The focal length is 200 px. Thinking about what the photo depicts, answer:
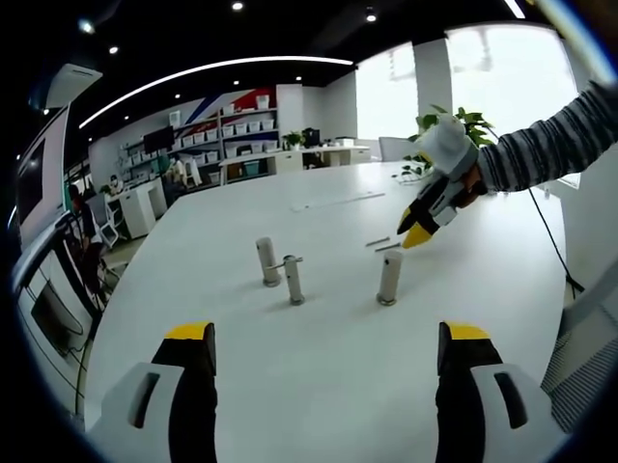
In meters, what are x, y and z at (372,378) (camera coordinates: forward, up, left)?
(0.143, -0.124, -0.044)

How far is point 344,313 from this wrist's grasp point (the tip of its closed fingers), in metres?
0.107

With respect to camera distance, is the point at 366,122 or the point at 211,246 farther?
the point at 366,122

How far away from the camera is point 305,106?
4917 millimetres

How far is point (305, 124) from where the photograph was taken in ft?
16.774

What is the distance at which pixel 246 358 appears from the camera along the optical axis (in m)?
0.164

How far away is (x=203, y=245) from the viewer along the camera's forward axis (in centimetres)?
37.8

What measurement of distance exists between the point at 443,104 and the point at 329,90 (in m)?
3.806

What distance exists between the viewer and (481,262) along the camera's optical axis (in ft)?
0.882

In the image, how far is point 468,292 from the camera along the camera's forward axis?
21.7 centimetres

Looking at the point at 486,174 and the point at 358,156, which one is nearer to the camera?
the point at 486,174

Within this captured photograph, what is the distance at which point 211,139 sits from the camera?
4073mm

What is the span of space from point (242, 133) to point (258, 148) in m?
0.561

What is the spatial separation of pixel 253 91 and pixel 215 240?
18.864 feet

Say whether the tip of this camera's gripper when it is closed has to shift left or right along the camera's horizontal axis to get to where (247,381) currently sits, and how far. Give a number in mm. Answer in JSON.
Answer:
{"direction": "left", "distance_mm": 70}

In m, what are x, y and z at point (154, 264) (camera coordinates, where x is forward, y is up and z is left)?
(0.312, -0.058, 0.340)

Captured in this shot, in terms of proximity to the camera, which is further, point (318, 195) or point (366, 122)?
point (366, 122)

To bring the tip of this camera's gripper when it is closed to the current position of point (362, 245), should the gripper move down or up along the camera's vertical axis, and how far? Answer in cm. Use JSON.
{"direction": "up", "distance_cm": 4.3}

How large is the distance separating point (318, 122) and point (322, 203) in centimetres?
562.3

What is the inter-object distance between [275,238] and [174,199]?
4104 mm

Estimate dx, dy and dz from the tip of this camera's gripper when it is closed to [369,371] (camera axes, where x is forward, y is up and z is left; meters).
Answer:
(0.034, -0.062, -0.039)

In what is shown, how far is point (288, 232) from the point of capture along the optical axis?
0.405 metres

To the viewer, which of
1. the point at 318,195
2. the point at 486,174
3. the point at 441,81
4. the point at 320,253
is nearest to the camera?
the point at 486,174

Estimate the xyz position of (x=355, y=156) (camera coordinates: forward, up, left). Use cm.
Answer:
(323.6, 134.2, -57.4)

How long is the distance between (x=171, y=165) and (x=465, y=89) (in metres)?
5.032

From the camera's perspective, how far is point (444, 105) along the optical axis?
1.958m

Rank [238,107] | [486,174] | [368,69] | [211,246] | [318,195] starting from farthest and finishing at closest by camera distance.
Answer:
[238,107] → [368,69] → [318,195] → [211,246] → [486,174]
